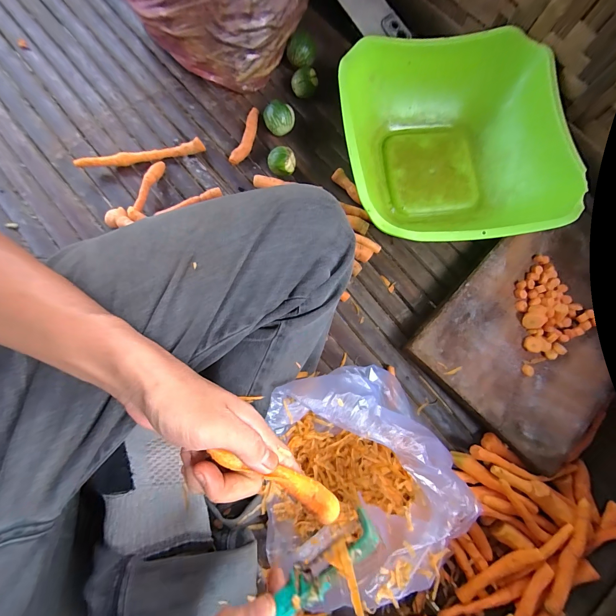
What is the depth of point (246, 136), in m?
0.44
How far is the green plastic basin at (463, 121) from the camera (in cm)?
41.6
